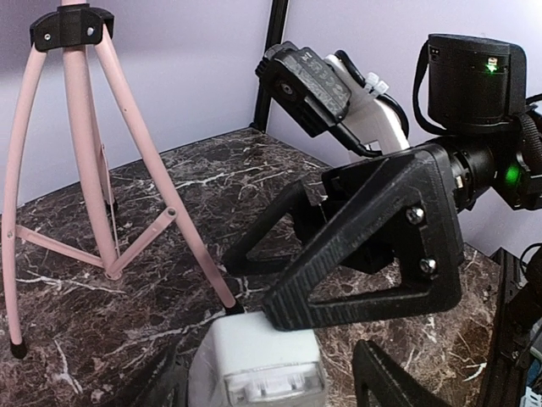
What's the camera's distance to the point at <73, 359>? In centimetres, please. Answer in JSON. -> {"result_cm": 22.9}
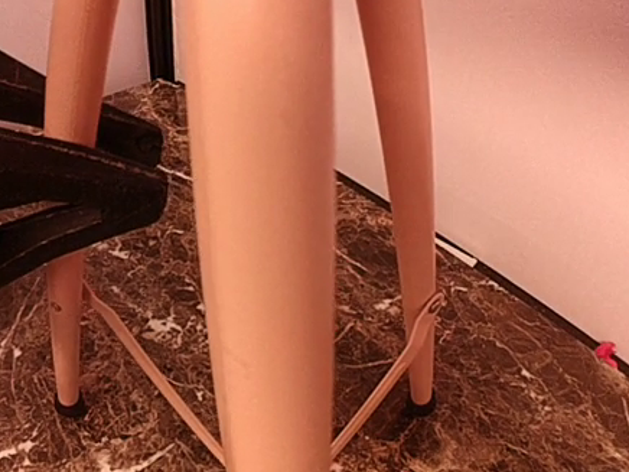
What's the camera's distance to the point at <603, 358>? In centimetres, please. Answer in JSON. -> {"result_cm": 36.7}
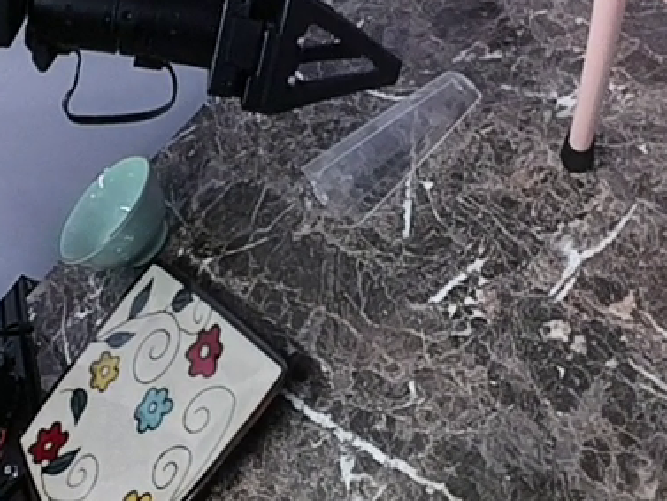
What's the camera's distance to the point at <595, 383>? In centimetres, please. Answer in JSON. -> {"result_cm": 26.5}
